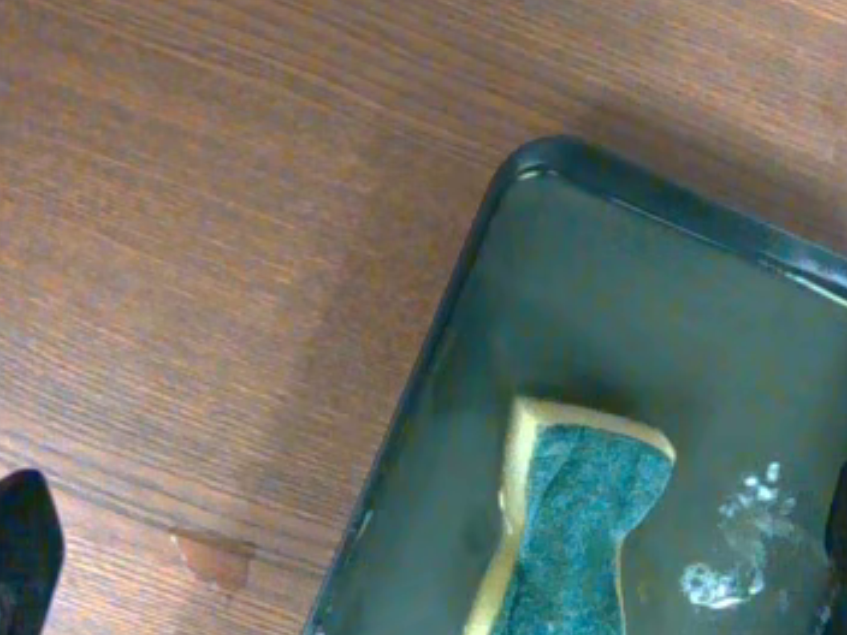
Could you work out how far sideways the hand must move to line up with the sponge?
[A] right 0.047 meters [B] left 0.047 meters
A
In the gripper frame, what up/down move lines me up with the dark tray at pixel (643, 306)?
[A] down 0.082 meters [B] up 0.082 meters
A
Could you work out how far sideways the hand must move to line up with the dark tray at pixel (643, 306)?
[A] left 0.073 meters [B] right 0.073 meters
B
